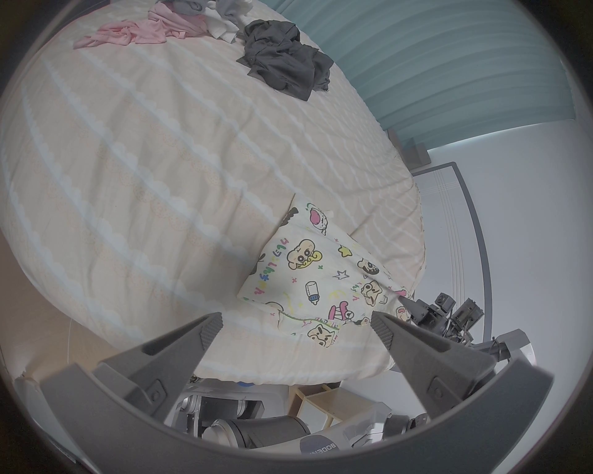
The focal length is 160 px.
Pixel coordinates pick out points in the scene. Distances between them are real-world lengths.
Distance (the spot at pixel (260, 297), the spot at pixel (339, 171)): 36.8 centimeters.
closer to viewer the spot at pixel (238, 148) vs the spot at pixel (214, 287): The spot at pixel (214, 287).
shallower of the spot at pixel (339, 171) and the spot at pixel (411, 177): The spot at pixel (339, 171).
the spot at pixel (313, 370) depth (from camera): 26.7 centimeters.
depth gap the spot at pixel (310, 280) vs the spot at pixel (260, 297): 3.4 centimeters.
